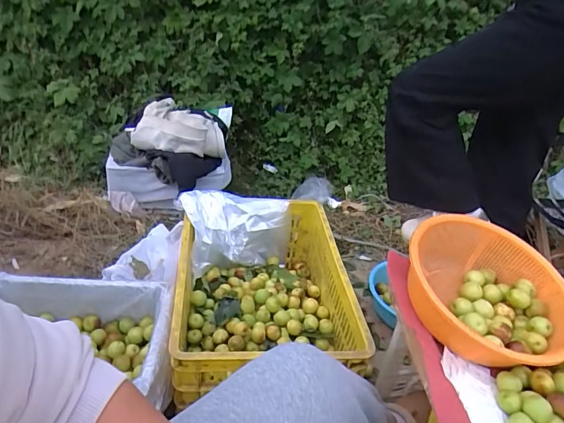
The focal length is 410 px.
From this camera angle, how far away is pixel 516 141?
103.6cm

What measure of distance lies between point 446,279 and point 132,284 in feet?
2.065

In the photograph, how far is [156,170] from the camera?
144.0 centimetres

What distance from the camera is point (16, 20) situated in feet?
5.183

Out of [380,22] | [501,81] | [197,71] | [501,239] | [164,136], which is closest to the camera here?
[501,239]

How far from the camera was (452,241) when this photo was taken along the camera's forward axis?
75.1 cm

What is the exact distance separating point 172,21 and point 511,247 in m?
1.509

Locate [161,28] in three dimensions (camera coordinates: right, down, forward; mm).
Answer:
(-486, -741, 1666)

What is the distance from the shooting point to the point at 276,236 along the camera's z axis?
1179 mm

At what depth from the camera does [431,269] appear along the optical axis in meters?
0.752

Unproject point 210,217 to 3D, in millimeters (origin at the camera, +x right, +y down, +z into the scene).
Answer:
(-184, 16, 1062)

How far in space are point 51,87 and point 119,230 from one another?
70.6cm

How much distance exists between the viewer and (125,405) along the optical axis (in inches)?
12.82

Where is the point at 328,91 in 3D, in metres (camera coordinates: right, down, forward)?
(0.237, -0.618, 2.132)

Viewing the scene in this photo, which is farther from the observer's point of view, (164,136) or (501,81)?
(164,136)

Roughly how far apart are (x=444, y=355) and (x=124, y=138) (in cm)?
131.4

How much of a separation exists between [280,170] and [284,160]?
0.079 metres

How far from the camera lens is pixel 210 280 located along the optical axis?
3.498 feet

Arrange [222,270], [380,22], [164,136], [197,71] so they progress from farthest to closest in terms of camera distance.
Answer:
1. [380,22]
2. [197,71]
3. [164,136]
4. [222,270]

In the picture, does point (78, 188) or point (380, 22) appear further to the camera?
point (380, 22)

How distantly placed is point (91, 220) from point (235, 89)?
2.788 ft

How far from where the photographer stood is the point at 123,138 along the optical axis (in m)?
1.535

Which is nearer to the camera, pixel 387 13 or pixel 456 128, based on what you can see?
pixel 456 128
